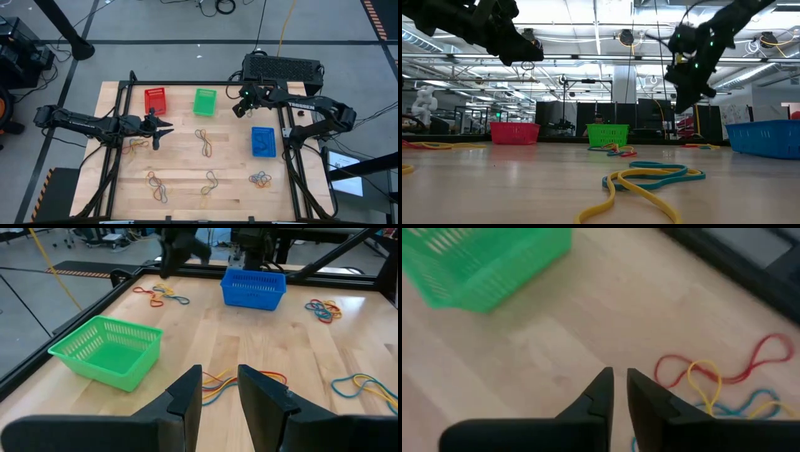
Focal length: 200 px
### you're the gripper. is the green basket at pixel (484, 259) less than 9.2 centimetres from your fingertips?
no

